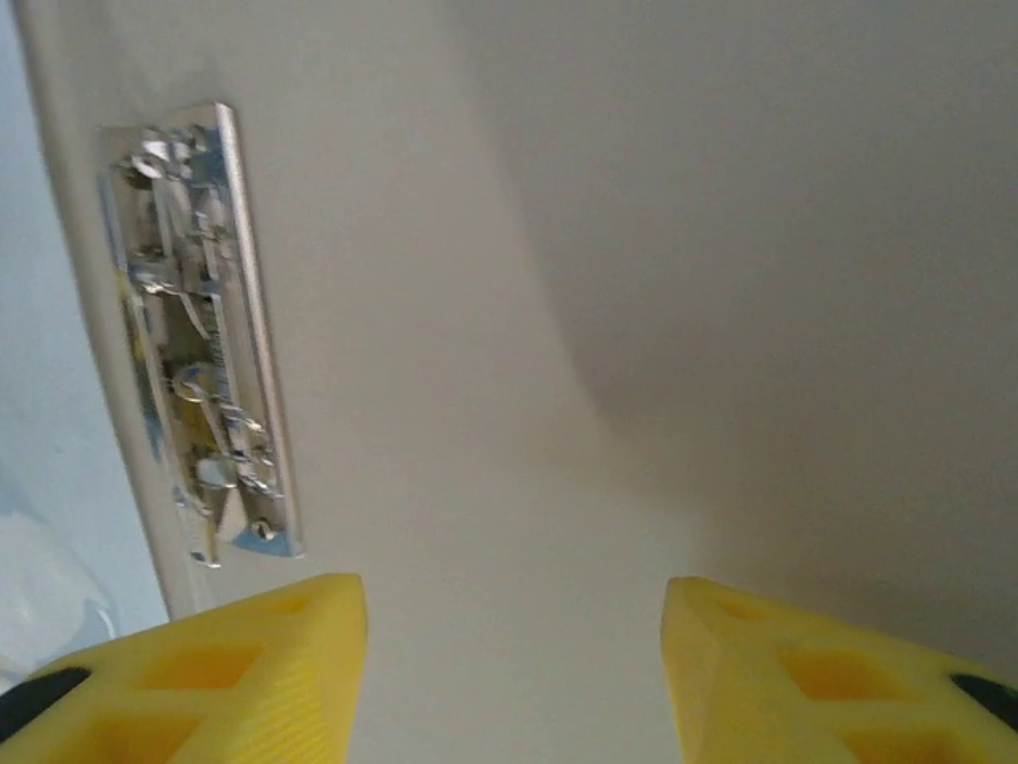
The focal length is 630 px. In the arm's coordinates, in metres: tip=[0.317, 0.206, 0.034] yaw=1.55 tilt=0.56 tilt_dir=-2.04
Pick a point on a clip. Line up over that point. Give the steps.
Clip: at (199, 335)
Where the gripper would land: (583, 536)
Offset right in the image ≈ -0.104 m
Offset up in the image ≈ 0.030 m
Image right, in the arm's axes = (cos(yaw), sin(yaw)) = (cos(1.55), sin(1.55)) = (0.021, 1.000)
Image up, in the arm's axes = (-sin(yaw), cos(yaw)) = (-1.000, 0.021)
Move = offset right × image right + offset up × image up = -0.104 × (0.021, 1.000) + 0.030 × (-1.000, 0.021) = (-0.032, -0.103) m
New position = tip + move = (0.317, 0.206) + (-0.032, -0.103) = (0.285, 0.103) m
Length of the move = √((-0.032)² + (-0.103)²) = 0.108 m
Lined up before moving (within 0.02 m)? 0.108 ≥ 0.02, so no
